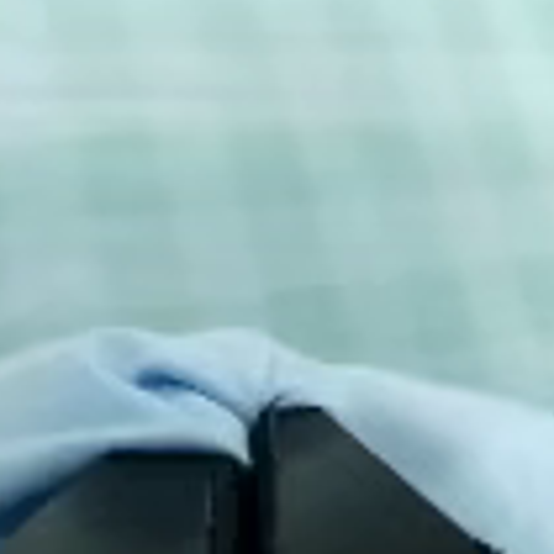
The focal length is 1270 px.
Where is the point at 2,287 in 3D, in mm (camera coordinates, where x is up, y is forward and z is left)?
(-4, 495, 107)

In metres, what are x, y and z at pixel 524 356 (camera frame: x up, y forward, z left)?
(-0.040, 0.640, -0.124)

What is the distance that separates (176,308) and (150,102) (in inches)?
3.83

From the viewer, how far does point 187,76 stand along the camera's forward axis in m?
0.583

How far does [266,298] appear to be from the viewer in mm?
564

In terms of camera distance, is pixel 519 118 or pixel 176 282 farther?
pixel 519 118

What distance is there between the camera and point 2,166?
20.21 inches

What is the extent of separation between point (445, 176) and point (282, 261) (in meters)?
0.124

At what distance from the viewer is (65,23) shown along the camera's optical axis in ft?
1.821

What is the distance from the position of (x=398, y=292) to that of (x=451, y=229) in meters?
0.056

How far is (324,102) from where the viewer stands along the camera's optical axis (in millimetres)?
626

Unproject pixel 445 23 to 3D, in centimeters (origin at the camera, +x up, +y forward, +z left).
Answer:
(14.0, 69.7, -9.3)

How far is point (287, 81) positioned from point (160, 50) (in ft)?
0.230

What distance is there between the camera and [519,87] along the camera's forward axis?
0.714 m

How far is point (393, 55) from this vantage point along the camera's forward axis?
2.181 feet

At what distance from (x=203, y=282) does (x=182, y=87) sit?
96mm

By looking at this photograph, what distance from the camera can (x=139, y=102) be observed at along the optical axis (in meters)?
0.563

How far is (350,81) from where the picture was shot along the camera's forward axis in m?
0.641

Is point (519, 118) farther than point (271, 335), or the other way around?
point (519, 118)

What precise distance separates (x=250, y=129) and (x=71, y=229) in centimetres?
11.4
